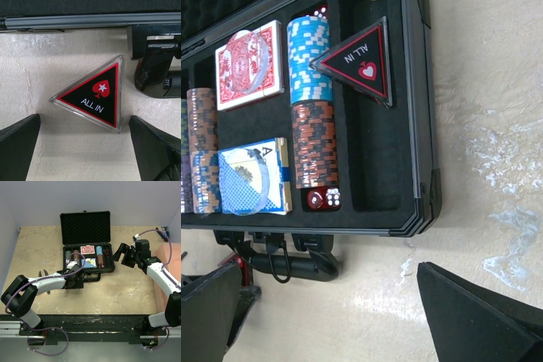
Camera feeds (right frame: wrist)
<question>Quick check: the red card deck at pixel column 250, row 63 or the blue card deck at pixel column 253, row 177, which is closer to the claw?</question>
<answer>The blue card deck</answer>
